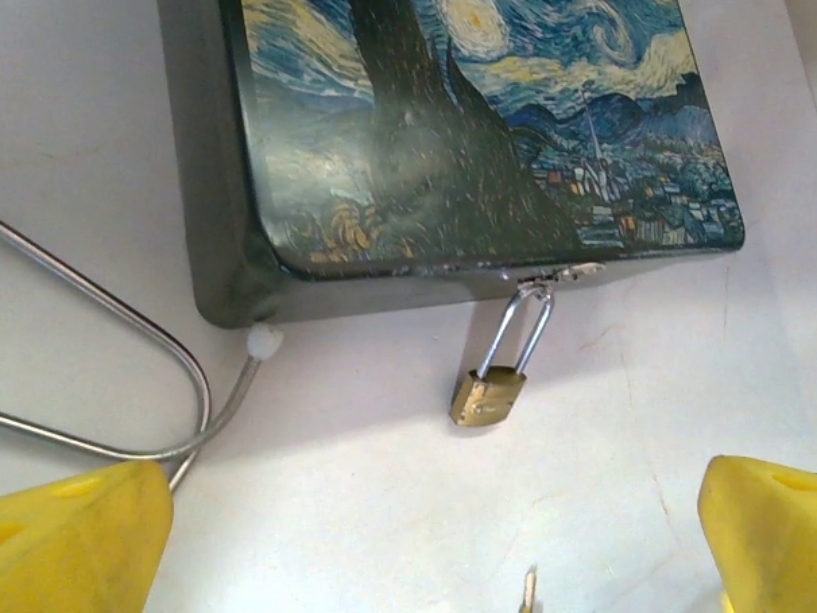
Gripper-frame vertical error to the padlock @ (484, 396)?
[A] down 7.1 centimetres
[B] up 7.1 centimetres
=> A
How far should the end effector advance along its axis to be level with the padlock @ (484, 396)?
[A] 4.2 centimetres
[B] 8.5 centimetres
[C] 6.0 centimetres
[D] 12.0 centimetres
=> D
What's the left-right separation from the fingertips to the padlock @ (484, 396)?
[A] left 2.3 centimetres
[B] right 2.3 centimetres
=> B
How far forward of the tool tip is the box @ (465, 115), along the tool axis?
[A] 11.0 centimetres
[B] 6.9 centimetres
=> A
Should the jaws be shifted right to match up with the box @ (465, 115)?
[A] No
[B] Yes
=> B
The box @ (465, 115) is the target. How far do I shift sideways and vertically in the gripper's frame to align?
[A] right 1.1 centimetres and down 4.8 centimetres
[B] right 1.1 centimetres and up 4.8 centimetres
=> B
